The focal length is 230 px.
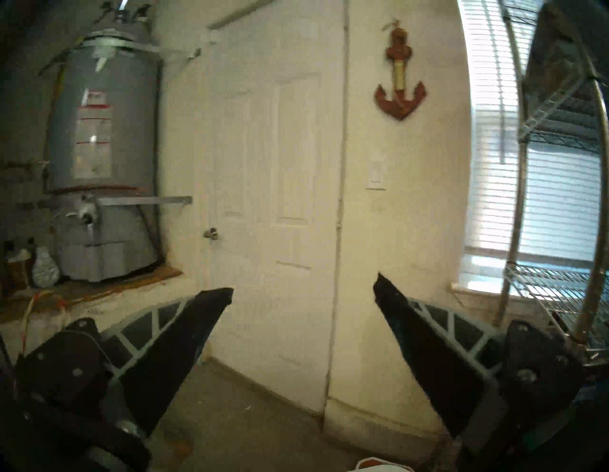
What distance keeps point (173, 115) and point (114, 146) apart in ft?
1.35

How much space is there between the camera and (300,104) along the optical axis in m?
0.93

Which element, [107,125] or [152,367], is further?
[107,125]

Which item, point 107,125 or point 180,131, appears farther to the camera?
point 180,131

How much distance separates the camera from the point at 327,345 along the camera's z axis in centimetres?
98.3

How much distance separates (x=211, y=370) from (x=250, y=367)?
0.30 m

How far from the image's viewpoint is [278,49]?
3.118 ft

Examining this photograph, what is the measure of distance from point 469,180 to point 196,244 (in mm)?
1356

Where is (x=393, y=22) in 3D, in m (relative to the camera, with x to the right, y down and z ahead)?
(0.311, -0.710, 0.657)

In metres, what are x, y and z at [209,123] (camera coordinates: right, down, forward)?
(-0.498, -0.591, 1.206)

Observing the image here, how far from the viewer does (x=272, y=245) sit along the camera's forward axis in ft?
3.57

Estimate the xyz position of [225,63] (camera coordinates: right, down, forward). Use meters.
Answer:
(-0.399, -0.887, 1.110)

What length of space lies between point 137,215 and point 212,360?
3.382ft

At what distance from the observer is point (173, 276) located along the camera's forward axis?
1.35 meters

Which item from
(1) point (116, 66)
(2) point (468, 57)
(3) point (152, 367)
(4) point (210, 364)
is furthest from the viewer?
(4) point (210, 364)

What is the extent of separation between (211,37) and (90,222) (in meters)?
1.17

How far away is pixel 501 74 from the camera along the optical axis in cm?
56.4

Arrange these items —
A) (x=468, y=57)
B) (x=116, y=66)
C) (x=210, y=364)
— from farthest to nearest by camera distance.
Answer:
1. (x=210, y=364)
2. (x=116, y=66)
3. (x=468, y=57)

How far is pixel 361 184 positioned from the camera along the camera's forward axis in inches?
31.67

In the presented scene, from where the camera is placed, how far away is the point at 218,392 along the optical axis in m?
1.20

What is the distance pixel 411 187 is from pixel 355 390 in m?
0.83

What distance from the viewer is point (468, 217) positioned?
0.66m
